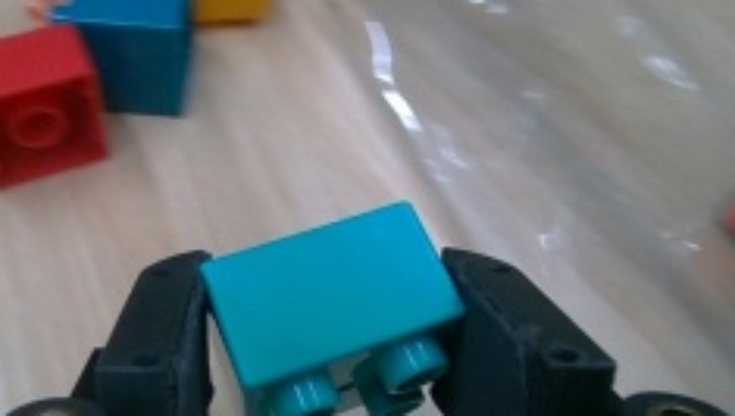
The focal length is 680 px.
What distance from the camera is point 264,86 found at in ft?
0.667

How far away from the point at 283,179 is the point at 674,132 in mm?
119

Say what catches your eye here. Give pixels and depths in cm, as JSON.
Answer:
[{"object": "teal brick", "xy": [326, 308], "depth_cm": 8.0}]

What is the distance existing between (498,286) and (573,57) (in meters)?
0.166

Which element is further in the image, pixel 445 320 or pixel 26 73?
pixel 26 73

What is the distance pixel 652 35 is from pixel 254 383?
21.5cm

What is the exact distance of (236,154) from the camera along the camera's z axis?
18.6 cm

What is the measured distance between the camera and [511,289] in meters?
0.084

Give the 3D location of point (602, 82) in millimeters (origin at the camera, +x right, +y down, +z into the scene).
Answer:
(72, -38, 228)

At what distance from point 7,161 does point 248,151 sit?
6.3 centimetres

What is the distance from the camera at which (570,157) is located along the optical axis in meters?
0.206

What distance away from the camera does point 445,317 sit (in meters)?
0.083

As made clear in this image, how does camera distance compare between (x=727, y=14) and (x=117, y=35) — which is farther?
(x=727, y=14)

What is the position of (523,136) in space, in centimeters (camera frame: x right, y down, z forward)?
(4.4, -2.0, 20.8)

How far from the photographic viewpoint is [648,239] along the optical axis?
0.634 feet

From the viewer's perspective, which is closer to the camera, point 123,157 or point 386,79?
point 123,157

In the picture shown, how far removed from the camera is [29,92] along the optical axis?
0.148 meters

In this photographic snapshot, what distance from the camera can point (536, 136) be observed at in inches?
8.23
